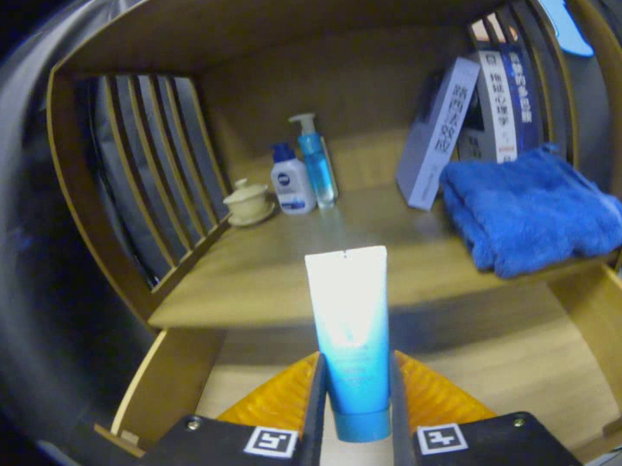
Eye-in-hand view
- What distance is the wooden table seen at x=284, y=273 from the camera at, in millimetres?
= 319
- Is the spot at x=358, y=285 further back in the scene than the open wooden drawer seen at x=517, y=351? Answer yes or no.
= no
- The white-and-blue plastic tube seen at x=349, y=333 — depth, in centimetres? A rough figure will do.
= 12
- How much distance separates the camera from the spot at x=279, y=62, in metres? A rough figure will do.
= 0.45
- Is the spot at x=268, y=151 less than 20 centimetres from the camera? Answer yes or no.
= no
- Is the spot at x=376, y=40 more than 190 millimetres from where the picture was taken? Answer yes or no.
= yes
